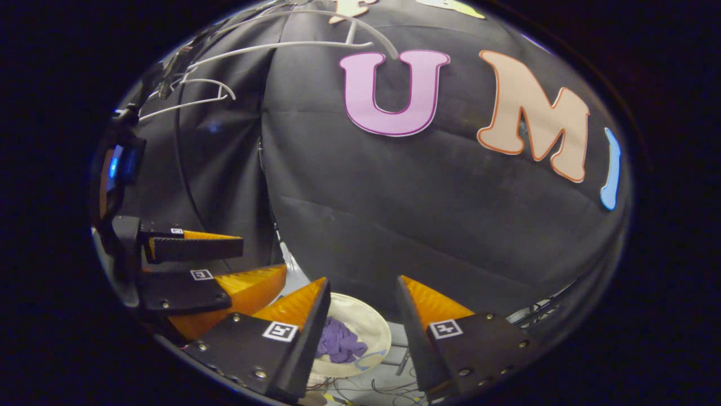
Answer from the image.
Q: the camera and the spot at pixel 254,122 less than 100cm apart? Reply YES or NO.
A: YES
Q: Find the distance between the spot at pixel 414,226 and the camera. Measure in cm.
A: approx. 49.2cm
Q: Range to the spot at pixel 475,291 in cm?
A: approx. 48.3cm
